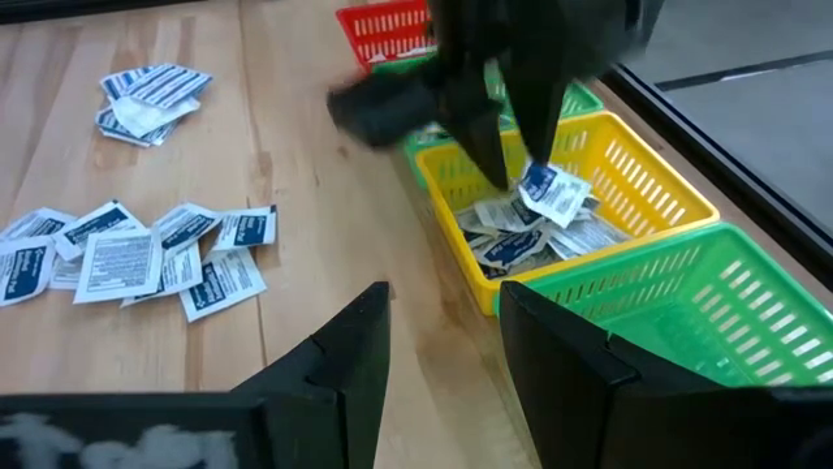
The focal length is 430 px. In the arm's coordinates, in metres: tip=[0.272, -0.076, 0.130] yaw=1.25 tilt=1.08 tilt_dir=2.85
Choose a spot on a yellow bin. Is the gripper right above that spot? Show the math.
Yellow bin: at (652, 176)
Where the gripper would land: (447, 453)
Offset right in the picture ≈ 0.141 m
Offset up in the picture ≈ 0.155 m
Picture right, in the arm's axes = (cos(yaw), sin(yaw)) = (cos(1.25), sin(1.25)) = (0.315, 0.949)
Picture up, in the arm's axes = (-sin(yaw), cos(yaw)) = (-0.949, 0.315)
Move = offset right × picture right + offset up × picture up = 0.141 × (0.315, 0.949) + 0.155 × (-0.949, 0.315) = (-0.103, 0.183) m
Target = tip + move = (0.272, -0.076) + (-0.103, 0.183) = (0.169, 0.107) m
Distance to move = √((-0.103)² + 0.183²) = 0.210 m
Lined up (within 0.02 m)? 0.210 ≥ 0.02, so no
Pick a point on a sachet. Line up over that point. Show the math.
Sachet: at (557, 196)
Where the gripper would land: (447, 453)
Offset right in the picture ≈ 0.076 m
Offset up in the picture ≈ 0.141 m
Picture right, in the arm's axes = (cos(yaw), sin(yaw)) = (cos(1.25), sin(1.25)) = (0.315, 0.949)
Picture up, in the arm's axes = (-sin(yaw), cos(yaw)) = (-0.949, 0.315)
Move = offset right × picture right + offset up × picture up = 0.076 × (0.315, 0.949) + 0.141 × (-0.949, 0.315) = (-0.110, 0.117) m
Target = tip + move = (0.272, -0.076) + (-0.110, 0.117) = (0.162, 0.041) m
Distance to move = √((-0.110)² + 0.117²) = 0.161 m
Lined up to begin with (within 0.02 m)? 0.161 ≥ 0.02, so no
